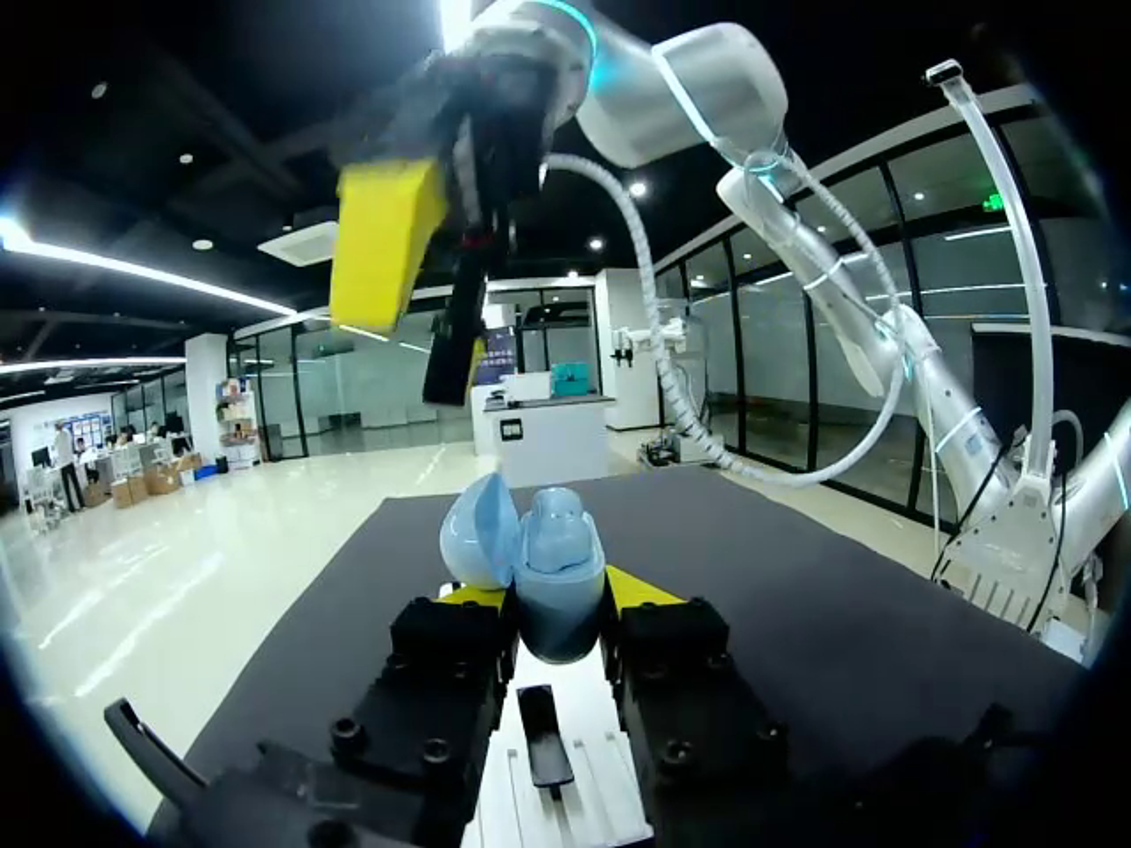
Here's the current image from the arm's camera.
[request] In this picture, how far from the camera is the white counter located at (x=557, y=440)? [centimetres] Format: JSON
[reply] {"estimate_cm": 265.2}
